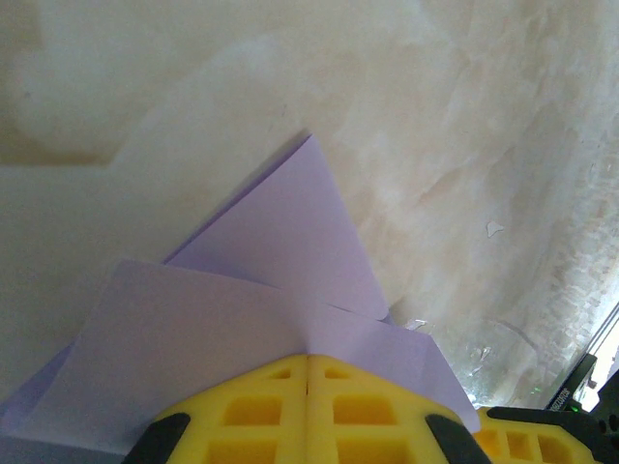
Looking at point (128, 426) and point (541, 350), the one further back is point (541, 350).
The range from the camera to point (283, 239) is 8 cm.
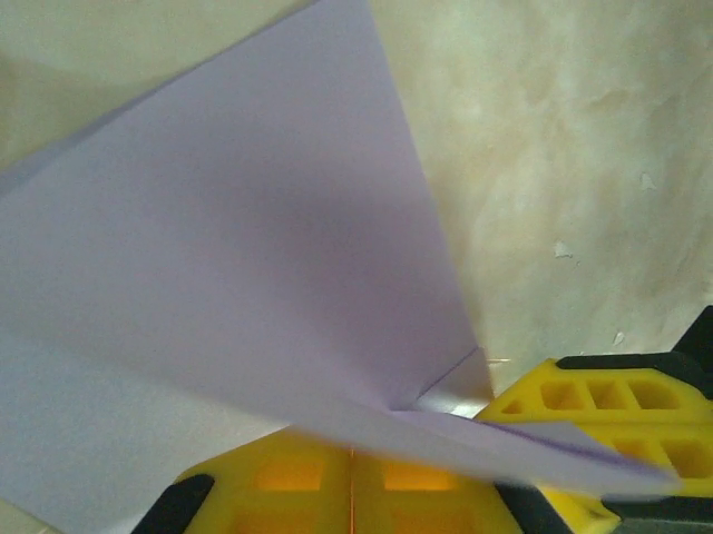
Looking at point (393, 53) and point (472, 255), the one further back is point (472, 255).
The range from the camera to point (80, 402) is 7 cm.
